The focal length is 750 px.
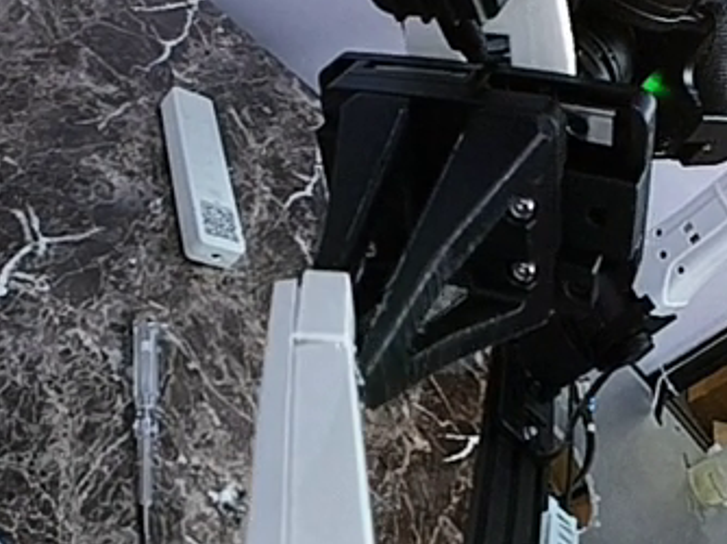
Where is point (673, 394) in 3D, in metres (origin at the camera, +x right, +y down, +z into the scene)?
(0.394, 0.147, 0.883)

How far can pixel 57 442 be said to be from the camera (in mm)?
320

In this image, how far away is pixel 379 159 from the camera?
0.622 ft

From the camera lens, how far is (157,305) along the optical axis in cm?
41.7

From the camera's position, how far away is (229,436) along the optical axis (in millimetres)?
396

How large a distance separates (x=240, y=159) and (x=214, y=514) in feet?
0.959

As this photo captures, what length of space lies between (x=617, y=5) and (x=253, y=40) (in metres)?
0.523

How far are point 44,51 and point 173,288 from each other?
0.204 meters

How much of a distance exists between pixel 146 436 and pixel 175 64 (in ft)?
1.126

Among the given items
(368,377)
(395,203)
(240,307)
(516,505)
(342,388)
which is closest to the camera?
(342,388)

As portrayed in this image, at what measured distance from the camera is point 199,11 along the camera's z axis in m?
0.666

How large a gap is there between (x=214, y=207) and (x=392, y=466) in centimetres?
20.3

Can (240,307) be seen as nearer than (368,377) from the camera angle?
No

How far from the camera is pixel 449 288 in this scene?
0.677 ft

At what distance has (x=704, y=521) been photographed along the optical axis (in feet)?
2.625

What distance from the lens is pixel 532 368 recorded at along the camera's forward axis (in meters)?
0.643

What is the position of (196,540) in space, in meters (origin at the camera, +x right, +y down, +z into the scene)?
(-0.081, 0.130, 0.342)

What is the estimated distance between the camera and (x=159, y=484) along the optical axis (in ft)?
1.136

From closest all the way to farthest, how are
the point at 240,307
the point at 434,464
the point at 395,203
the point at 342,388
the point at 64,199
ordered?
the point at 342,388 → the point at 395,203 → the point at 64,199 → the point at 240,307 → the point at 434,464

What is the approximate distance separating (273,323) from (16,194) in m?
0.316

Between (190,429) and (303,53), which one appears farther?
(303,53)

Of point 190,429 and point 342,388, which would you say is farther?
point 190,429

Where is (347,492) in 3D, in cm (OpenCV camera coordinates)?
(-0.2, 2.7, 9.0)
